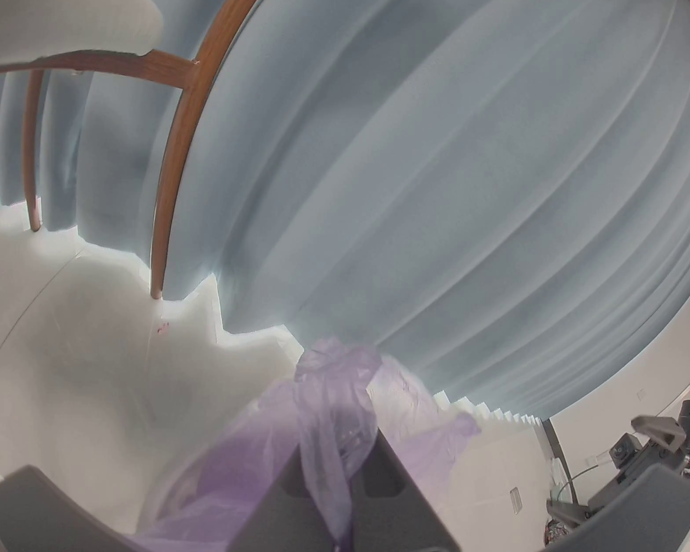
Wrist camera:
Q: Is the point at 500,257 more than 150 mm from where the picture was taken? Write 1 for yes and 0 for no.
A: 1
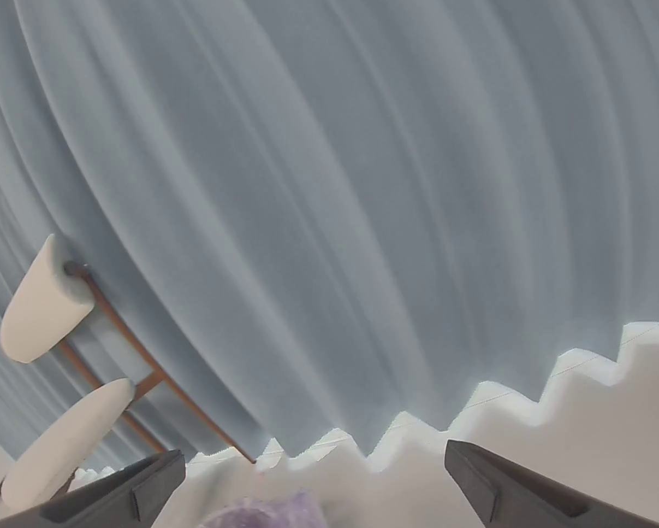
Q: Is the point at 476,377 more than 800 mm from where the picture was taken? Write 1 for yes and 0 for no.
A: 0
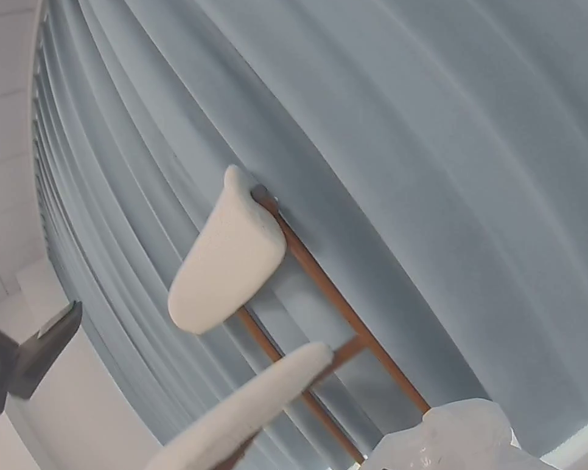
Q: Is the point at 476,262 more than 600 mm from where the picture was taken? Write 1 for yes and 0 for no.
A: 0
